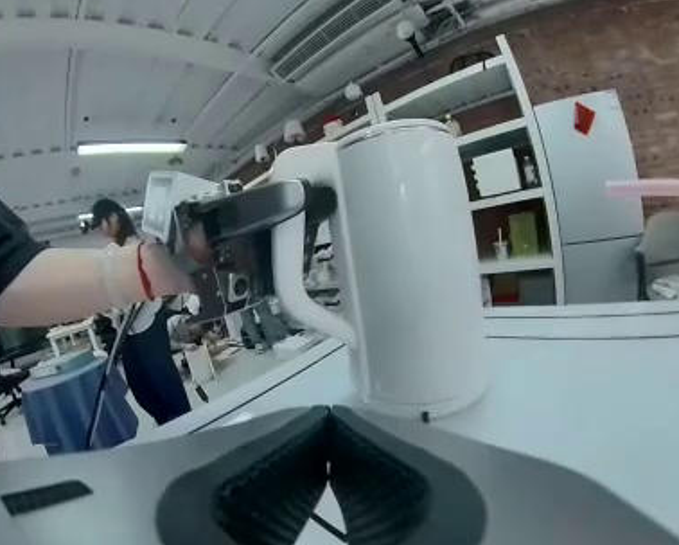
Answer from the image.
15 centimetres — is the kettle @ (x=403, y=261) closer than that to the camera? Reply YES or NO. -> NO
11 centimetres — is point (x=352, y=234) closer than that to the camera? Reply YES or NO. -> NO
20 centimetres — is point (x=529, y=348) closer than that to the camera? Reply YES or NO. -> NO
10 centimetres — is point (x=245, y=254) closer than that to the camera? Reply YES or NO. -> NO
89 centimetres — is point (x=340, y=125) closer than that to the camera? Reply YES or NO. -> NO
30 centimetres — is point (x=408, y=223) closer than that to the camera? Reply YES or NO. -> YES
